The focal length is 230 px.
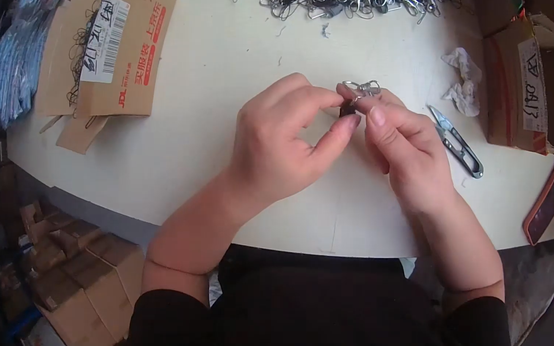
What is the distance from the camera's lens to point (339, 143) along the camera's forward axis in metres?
0.166

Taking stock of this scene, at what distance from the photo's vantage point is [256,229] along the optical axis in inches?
11.46

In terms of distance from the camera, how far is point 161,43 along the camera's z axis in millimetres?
257

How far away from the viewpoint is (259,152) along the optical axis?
0.151 metres

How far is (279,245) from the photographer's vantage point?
28.8 cm

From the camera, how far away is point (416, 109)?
0.219 meters

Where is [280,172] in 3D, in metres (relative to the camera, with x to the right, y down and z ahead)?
(0.002, 0.000, 0.160)

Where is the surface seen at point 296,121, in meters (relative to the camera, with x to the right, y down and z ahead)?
(0.013, -0.033, 0.144)

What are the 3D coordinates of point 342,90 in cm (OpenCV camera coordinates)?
(5.1, -6.6, 16.7)

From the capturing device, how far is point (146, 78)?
25.5 cm

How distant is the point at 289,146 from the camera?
151 mm

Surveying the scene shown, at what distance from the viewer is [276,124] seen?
5.50 inches

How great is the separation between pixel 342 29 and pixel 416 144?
168 millimetres
